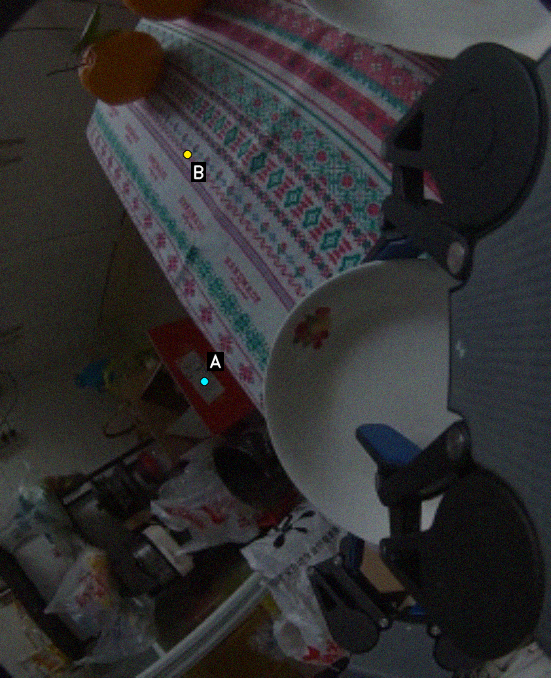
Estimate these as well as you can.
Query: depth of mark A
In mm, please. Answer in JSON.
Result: {"result_mm": 748}
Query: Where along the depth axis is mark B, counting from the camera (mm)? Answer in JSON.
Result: {"result_mm": 207}
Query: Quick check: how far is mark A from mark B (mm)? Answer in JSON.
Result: {"result_mm": 602}
